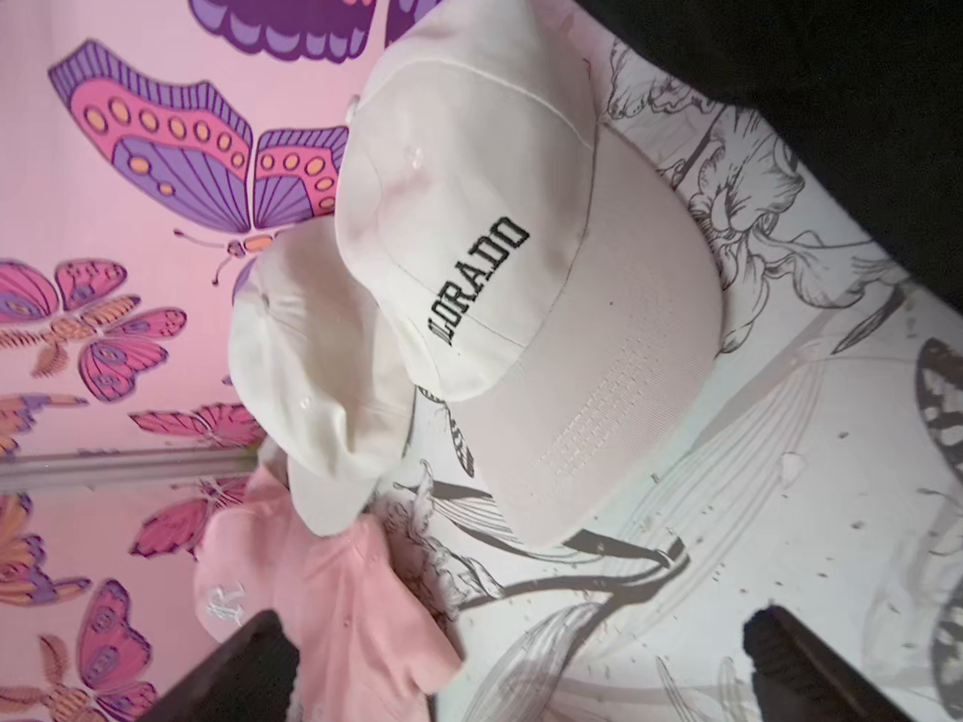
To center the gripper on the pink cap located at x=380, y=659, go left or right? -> left
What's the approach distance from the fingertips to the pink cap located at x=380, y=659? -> 13.0 cm
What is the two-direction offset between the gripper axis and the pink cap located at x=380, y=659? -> left 8.8 cm, then down 20.2 cm
